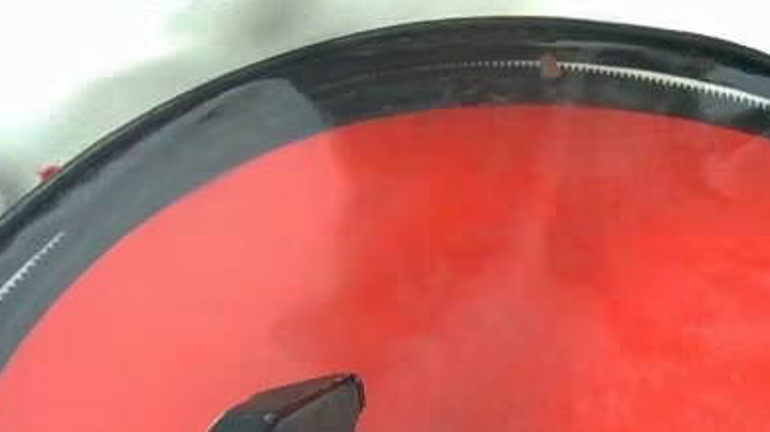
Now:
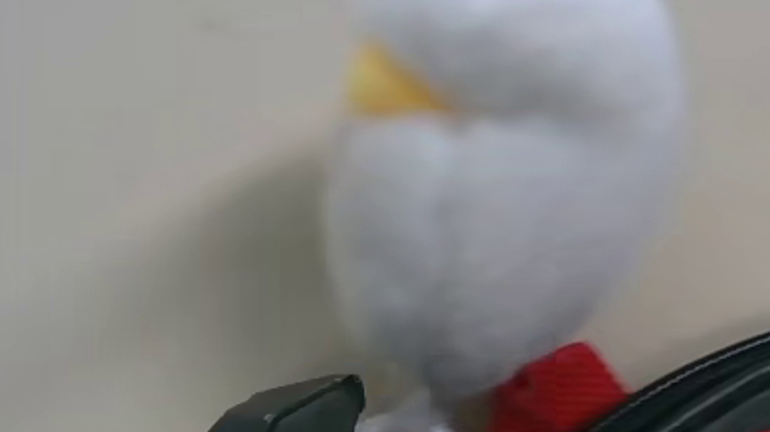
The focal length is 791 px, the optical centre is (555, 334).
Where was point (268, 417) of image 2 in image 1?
on the gripper
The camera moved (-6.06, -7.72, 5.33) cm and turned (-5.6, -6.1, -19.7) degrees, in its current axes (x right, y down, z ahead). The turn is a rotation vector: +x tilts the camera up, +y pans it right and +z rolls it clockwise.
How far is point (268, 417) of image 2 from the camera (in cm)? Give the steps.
Same point in image 1: it moves with the camera, so can't triangulate
Estimated depth: about 7.7 cm
